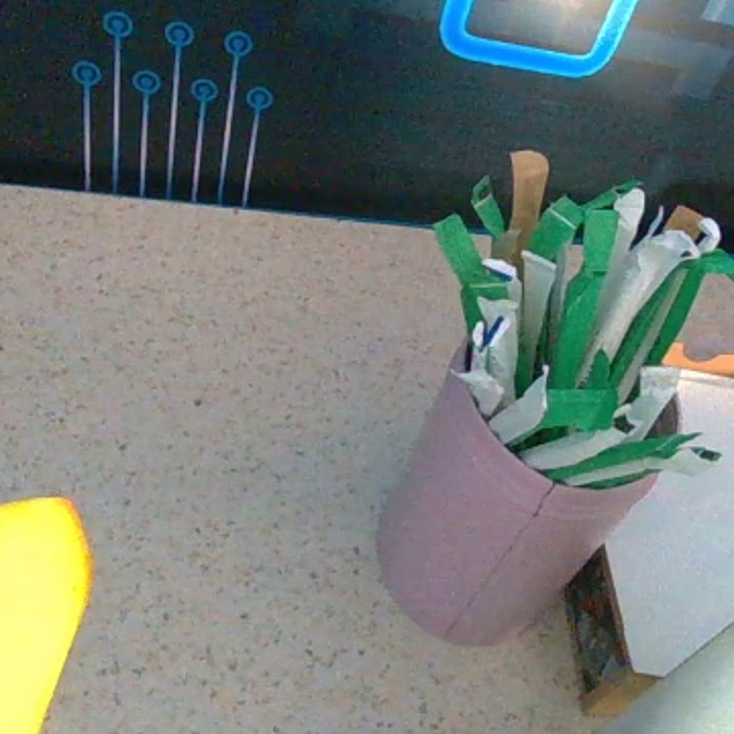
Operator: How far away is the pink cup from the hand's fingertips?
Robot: That's about 26.5 centimetres.
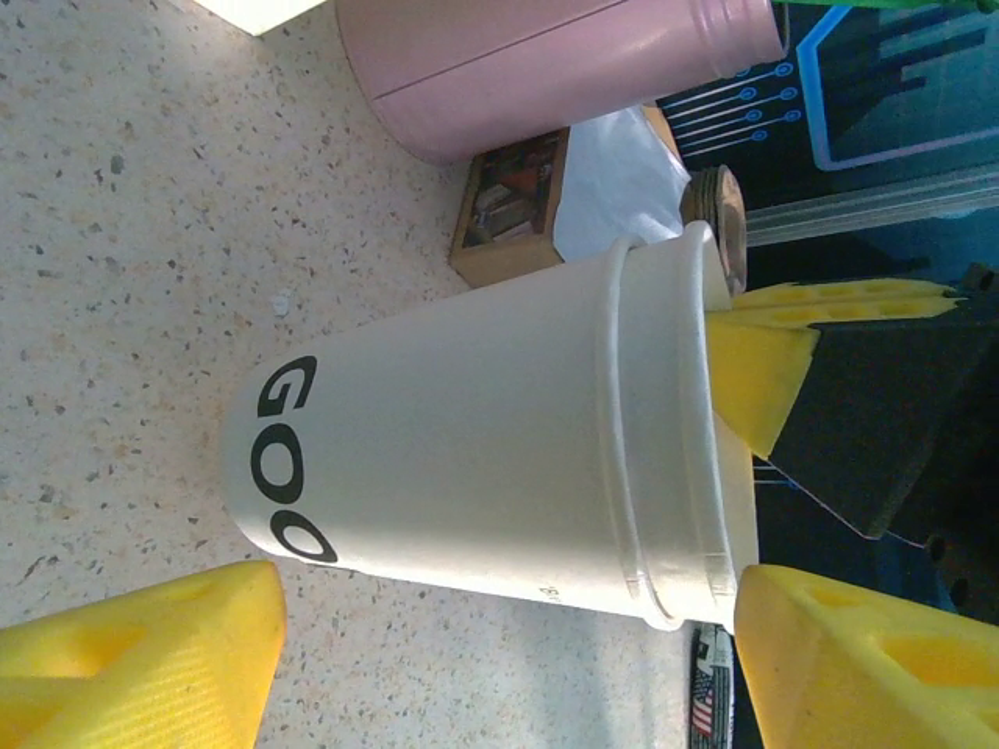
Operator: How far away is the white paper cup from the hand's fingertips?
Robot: That's about 3.0 centimetres.
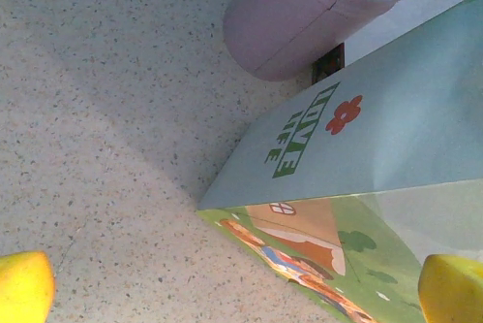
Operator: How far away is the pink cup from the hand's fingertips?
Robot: That's about 23.9 centimetres.
